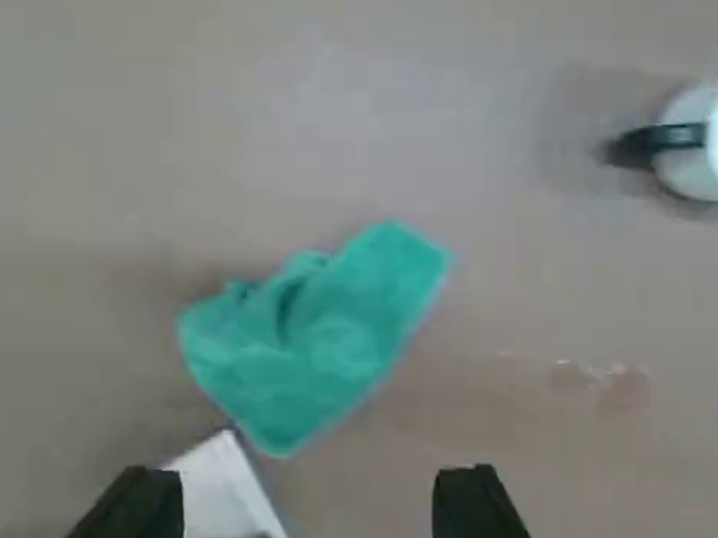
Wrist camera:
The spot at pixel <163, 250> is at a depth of 45 cm.
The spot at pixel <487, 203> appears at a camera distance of 46 cm.
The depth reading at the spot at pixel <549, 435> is 48 cm.
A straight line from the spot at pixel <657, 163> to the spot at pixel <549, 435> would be 23 cm long.
